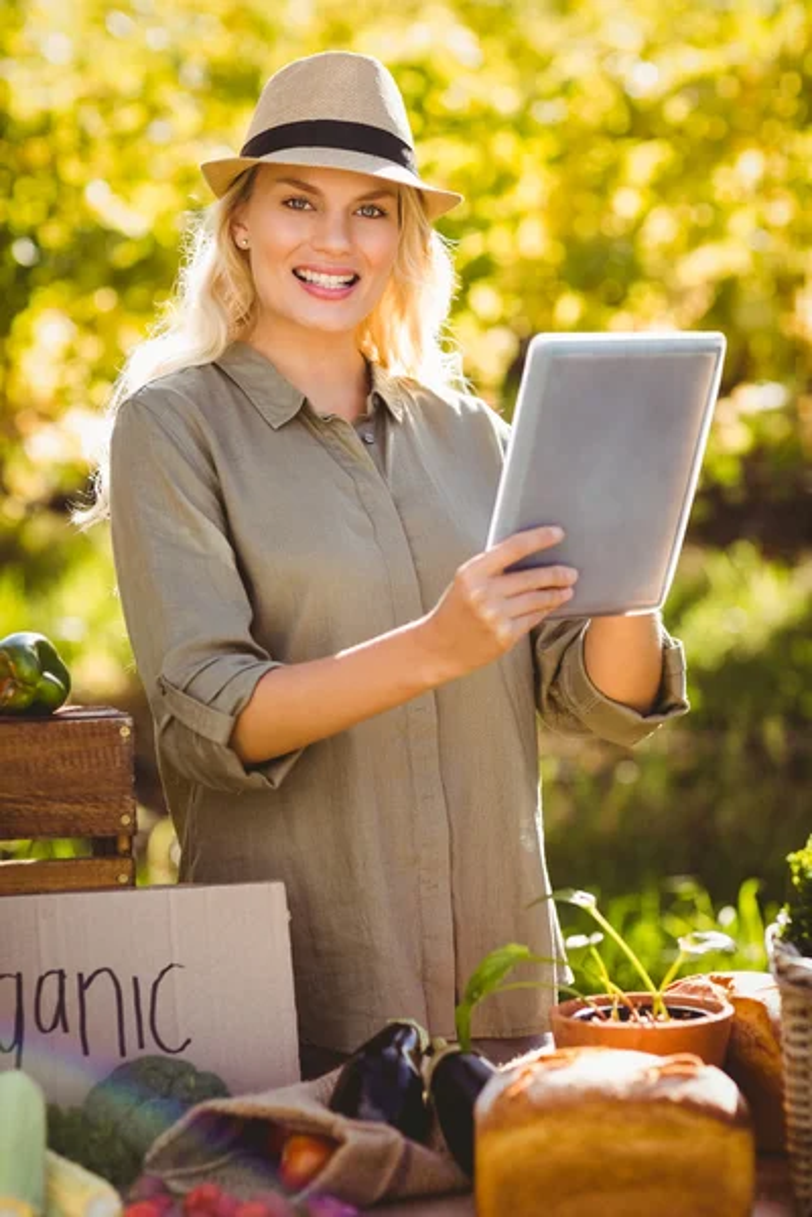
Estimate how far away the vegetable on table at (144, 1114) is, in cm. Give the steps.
Edge pixels: (72, 1161), (183, 1060)
Real span ≈ 10.5 cm
Span in pixels = √((183 - 72)² + (1161 - 1060)²) = 150 px
Focal length ≈ 3090 px
Depth = focal length · real span / span in pixels = 3090 · 10.5 / 150 = 216.3 cm
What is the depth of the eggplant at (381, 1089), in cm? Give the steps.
Edge pixels: (411, 1021), (411, 1140)
Real span ≈ 8.3 cm
Span in pixels = 1140 - 1021 = 119 px
Depth = focal length · real span / span in pixels = 3090 · 8.3 / 119 = 215.5 cm
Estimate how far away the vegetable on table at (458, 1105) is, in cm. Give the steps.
Edge pixels: (479, 1054), (456, 1164)
Real span ≈ 7.8 cm
Span in pixels = √((479 - 456)² + (1164 - 1054)²) = 112 px
Depth = focal length · real span / span in pixels = 3090 · 7.8 / 112 = 215.2 cm
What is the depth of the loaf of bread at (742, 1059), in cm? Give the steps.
Edge pixels: (689, 976), (783, 1153)
Real span ≈ 14.6 cm
Span in pixels = √((783 - 689)² + (1153 - 976)²) = 200 px
Depth = focal length · real span / span in pixels = 3090 · 14.6 / 200 = 225.6 cm
